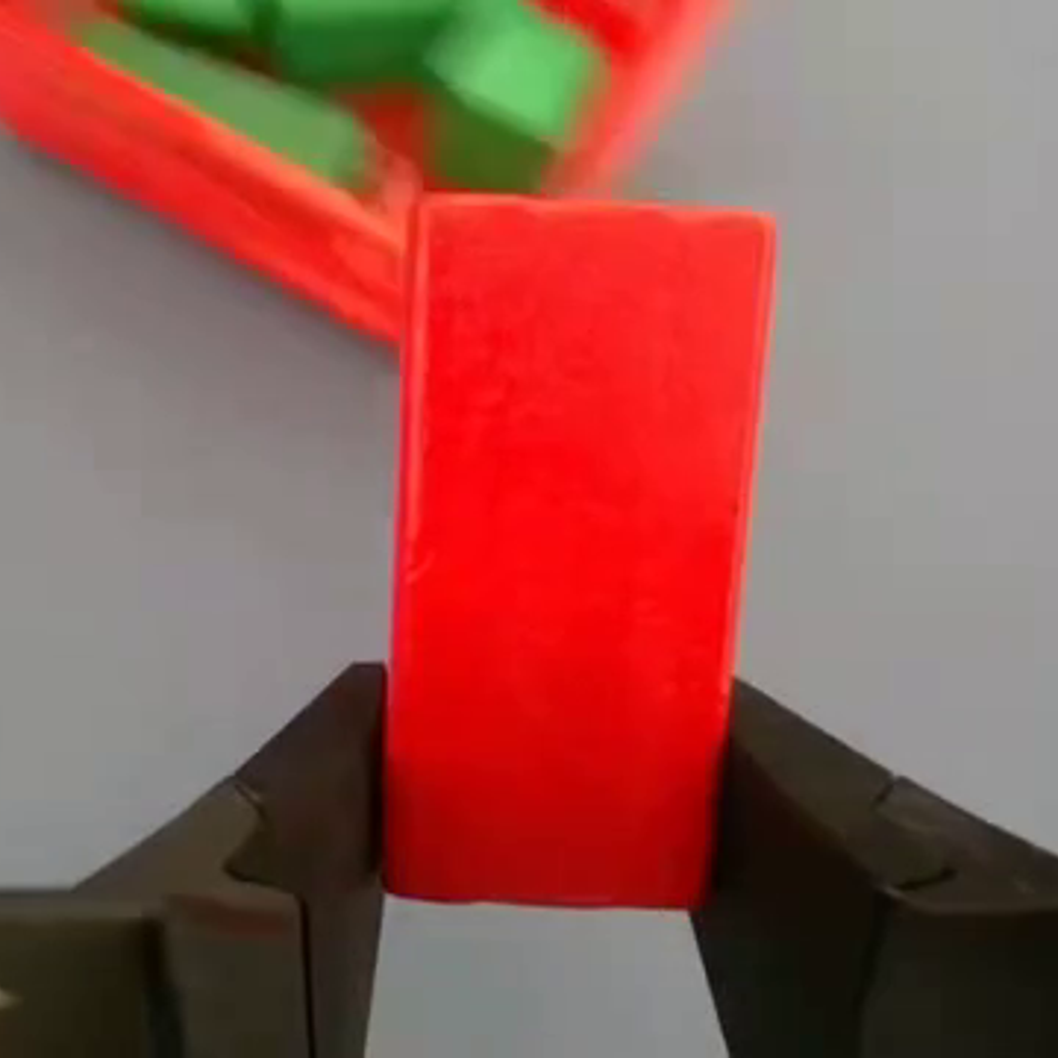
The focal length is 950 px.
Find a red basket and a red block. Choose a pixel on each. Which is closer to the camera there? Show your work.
Red basket: pixel (315, 233), depth ≈ 17.8 cm
Red block: pixel (589, 307), depth ≈ 7.7 cm
Comparison: 7.7 < 17.8
Answer: red block
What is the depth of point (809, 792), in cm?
7.1
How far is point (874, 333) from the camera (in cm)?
23.5
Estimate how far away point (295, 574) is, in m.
0.201
